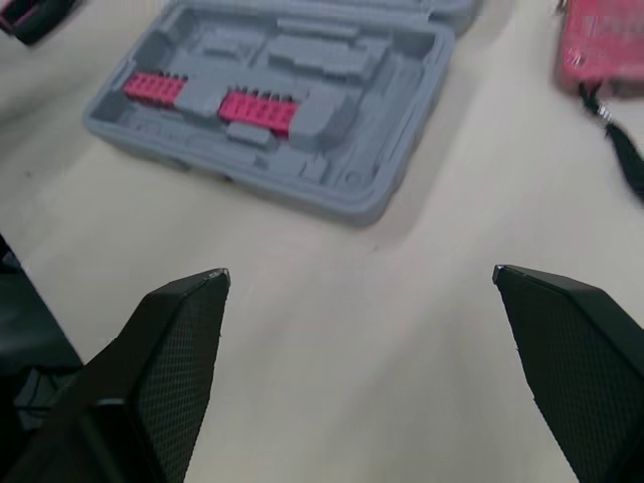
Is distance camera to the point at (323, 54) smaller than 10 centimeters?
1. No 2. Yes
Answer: 1. No
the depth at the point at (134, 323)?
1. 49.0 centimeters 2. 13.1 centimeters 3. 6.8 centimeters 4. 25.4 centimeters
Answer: 3. 6.8 centimeters
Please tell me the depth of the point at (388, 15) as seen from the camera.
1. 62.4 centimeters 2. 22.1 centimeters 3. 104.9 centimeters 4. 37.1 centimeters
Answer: 2. 22.1 centimeters
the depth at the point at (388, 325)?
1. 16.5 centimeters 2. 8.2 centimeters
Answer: 1. 16.5 centimeters
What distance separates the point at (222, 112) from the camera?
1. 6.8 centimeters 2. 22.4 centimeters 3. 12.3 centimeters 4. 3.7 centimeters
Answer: 2. 22.4 centimeters
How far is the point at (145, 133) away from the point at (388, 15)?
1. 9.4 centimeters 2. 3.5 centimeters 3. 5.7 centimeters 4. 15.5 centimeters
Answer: 4. 15.5 centimeters
